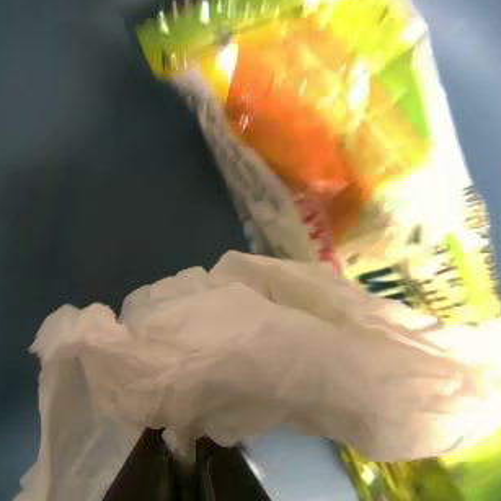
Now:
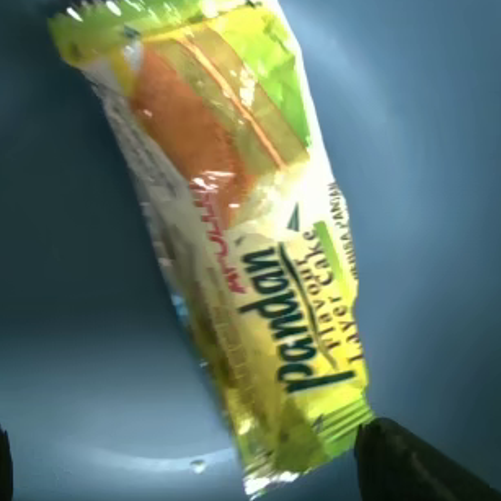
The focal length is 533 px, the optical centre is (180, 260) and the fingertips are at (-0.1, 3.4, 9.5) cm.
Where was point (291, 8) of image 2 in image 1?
out of view
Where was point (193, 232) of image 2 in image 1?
[301, 251]
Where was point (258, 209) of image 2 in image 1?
[374, 222]
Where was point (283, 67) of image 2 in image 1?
[401, 58]
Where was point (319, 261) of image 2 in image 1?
[451, 280]
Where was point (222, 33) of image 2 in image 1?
[329, 24]
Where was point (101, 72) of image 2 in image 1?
[194, 79]
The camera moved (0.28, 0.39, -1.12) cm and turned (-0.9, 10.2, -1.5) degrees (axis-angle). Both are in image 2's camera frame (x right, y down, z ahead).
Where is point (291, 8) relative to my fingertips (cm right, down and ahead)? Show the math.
Same point in image 1: out of view, so can't triangulate
Depth ≈ 14.3 cm
Right of the camera = (x - centre x) * depth / focal length = (291 - 180) * 14.3 / 533 = 3.0 cm
Down from the camera = (y - centre y) * depth / focal length = (8 - 260) * 14.3 / 533 = -6.8 cm
From the fingertips = (right, down, depth) - fingertips = (3.0, -6.8, 14.3) - (-0.1, 3.4, 9.5) = (3.1, -10.2, 4.8) cm
If I closed now, would that point be between the fingertips? no
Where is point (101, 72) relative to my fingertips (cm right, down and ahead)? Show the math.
Same point in image 1: (194, 79)
Lens distortion: small
With the camera's turn undone = (194, 79) rotated by (0.9, -10.2, 1.5) degrees = (103, 67)
Disparity in y = 67 - 72 = -5 px, too small to triangulate
Depth ≈ 11.9 cm
Right of the camera = (x - centre x) * depth / focal length = (101 - 180) * 11.9 / 533 = -1.8 cm
Down from the camera = (y - centre y) * depth / focal length = (72 - 260) * 11.9 / 533 = -4.2 cm
From the fingertips = (right, down, depth) - fingertips = (-1.8, -4.2, 11.9) - (-0.1, 3.4, 9.5) = (-1.7, -7.6, 2.4) cm
If I closed now, would that point be between the fingertips? no
